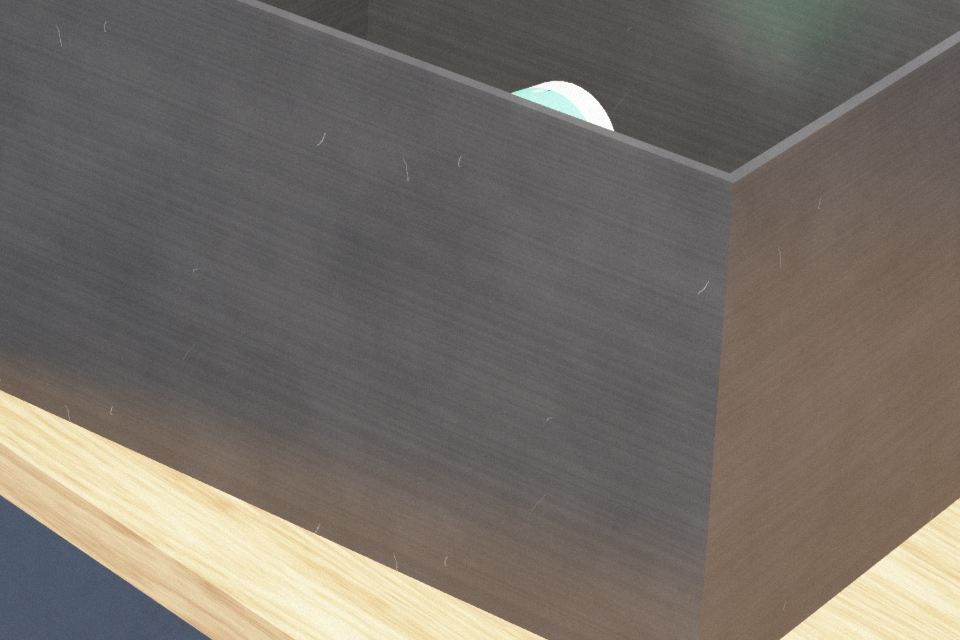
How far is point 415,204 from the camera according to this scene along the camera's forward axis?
1.404 meters

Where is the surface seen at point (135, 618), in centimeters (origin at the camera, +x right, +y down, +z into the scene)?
(-26.6, 23.0, 293.1)

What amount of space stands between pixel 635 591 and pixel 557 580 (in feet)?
0.121

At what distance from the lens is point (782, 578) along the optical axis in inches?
56.65

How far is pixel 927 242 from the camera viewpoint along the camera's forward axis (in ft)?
4.740

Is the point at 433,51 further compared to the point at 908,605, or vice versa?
the point at 433,51

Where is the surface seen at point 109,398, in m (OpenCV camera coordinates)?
(-0.152, 0.032, 1.555)

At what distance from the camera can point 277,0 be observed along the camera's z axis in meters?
1.734

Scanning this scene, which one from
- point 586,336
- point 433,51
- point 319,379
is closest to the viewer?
point 586,336

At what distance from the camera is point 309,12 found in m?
1.757

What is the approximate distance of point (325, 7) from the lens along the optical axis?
5.795ft

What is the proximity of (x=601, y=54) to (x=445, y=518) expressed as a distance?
0.330 metres

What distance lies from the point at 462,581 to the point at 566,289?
0.493 ft

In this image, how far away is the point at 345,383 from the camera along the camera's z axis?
4.804ft

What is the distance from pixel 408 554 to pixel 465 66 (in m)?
0.359

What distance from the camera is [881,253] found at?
1416 millimetres

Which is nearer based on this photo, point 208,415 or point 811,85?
point 208,415

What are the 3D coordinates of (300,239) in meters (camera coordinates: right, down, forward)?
(-0.068, -0.031, 1.449)

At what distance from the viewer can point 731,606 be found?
1412 millimetres

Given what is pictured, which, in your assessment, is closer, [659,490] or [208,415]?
[659,490]

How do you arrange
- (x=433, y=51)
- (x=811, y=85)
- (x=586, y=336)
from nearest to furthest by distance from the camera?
(x=586, y=336) → (x=811, y=85) → (x=433, y=51)

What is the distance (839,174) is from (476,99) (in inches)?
5.25

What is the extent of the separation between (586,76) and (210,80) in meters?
0.319
